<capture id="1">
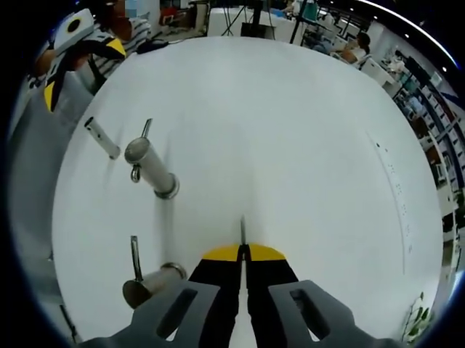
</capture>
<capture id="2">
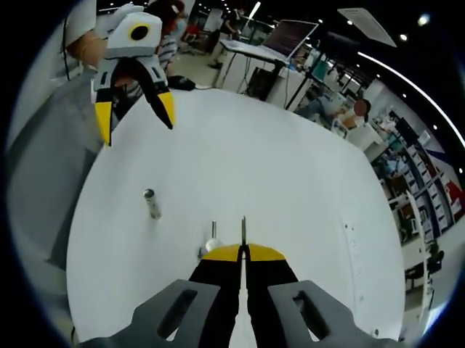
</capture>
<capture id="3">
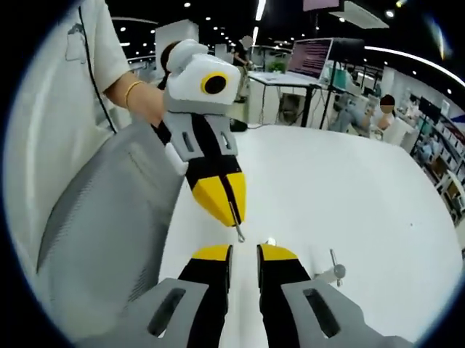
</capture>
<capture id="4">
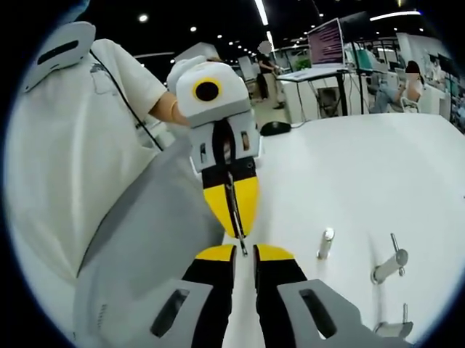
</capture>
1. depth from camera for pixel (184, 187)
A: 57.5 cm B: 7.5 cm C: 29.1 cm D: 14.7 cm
C
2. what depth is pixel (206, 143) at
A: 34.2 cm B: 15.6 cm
B
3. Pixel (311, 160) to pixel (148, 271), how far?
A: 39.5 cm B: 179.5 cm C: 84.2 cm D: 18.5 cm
A
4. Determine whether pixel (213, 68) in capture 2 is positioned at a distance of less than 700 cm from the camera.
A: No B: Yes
B
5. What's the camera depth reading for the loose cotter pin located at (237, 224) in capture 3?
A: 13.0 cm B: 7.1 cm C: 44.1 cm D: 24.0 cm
A
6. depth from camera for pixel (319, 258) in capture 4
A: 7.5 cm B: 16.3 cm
B
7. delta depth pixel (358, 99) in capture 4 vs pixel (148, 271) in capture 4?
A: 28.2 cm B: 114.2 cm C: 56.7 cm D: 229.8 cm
B
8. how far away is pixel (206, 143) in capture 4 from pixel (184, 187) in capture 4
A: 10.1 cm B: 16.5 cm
B
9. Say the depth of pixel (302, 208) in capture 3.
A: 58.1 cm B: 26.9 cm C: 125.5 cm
B
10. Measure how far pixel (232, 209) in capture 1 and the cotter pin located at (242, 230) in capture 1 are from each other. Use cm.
2.1 cm
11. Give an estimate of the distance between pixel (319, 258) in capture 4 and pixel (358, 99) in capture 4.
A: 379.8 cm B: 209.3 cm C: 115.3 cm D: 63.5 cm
B
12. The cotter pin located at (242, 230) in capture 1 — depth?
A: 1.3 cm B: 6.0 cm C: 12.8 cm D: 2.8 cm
C
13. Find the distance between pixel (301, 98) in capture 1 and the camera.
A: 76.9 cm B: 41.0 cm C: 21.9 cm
C
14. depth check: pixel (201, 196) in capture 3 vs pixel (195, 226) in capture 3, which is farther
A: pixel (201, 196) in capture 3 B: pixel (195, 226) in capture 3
B
